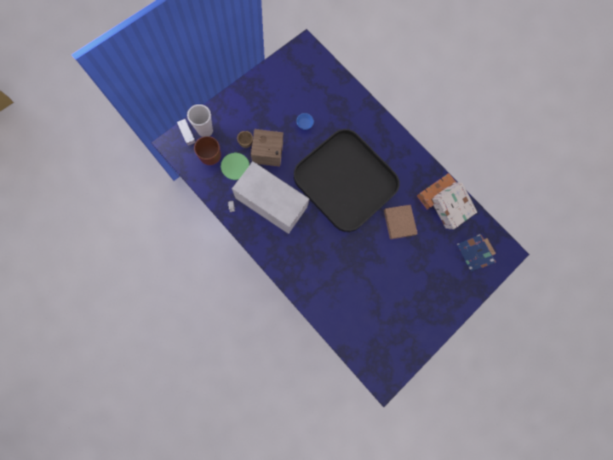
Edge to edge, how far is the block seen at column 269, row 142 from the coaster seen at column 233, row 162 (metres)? 0.01
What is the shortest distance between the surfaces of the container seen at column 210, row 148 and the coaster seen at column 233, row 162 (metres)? 0.01
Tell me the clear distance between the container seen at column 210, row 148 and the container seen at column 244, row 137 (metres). 0.06
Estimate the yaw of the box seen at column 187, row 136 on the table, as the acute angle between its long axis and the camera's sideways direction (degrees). 64
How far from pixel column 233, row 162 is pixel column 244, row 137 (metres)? 0.10
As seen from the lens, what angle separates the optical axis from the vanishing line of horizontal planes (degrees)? 77
